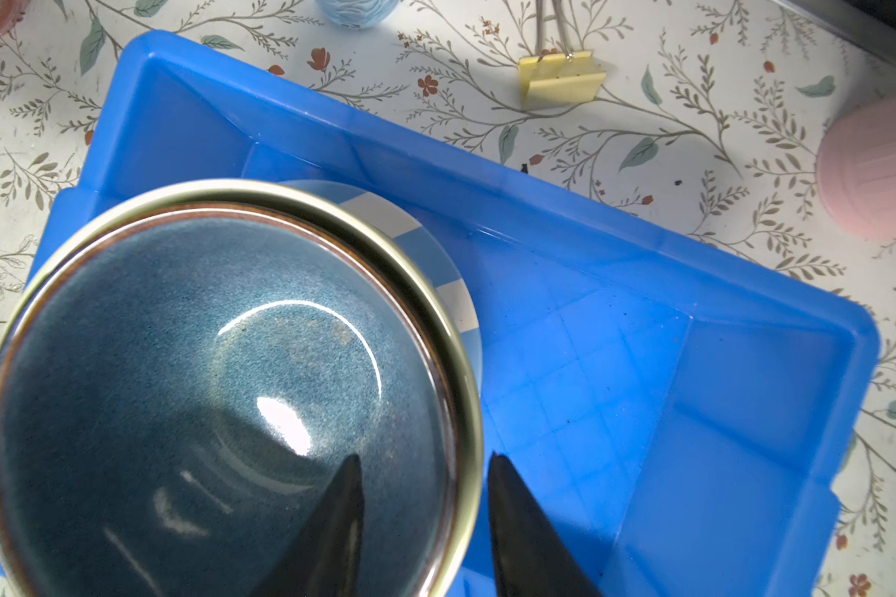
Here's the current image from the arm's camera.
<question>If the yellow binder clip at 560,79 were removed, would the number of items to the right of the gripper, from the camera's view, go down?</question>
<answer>Yes.</answer>
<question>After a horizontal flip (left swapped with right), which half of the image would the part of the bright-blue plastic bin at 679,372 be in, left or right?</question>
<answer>Left.</answer>
